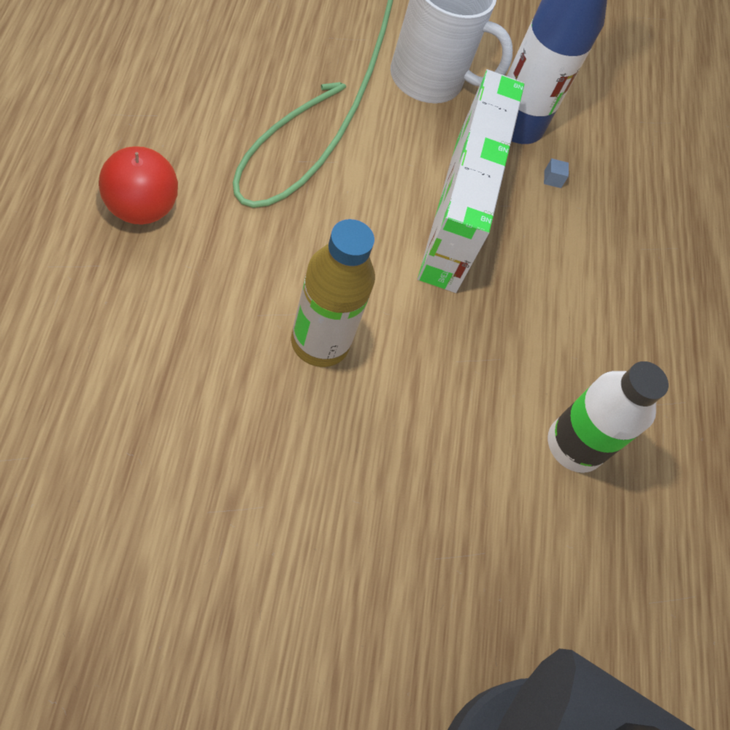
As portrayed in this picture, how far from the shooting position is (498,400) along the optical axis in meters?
0.692

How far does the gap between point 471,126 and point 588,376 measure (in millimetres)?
240

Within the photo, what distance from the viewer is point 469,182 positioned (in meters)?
0.674

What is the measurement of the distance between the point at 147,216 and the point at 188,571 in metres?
0.290

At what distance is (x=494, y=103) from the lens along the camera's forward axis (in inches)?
28.46

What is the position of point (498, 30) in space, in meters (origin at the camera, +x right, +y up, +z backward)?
(0.125, 0.315, -0.770)

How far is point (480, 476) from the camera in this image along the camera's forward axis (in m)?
0.656

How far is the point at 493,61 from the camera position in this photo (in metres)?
0.886

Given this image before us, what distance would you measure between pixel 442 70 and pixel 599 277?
10.00 inches

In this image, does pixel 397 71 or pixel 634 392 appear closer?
pixel 634 392

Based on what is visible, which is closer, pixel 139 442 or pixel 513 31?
pixel 139 442

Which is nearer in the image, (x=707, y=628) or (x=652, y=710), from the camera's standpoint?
(x=652, y=710)

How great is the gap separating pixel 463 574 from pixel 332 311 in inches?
8.68

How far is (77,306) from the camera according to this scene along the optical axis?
0.655 metres

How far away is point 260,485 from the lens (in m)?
0.617

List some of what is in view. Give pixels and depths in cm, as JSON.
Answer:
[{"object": "cube", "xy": [556, 173], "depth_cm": 80.2}]

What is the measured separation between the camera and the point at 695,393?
736mm

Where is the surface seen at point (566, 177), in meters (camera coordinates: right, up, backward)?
(0.198, 0.185, -0.805)
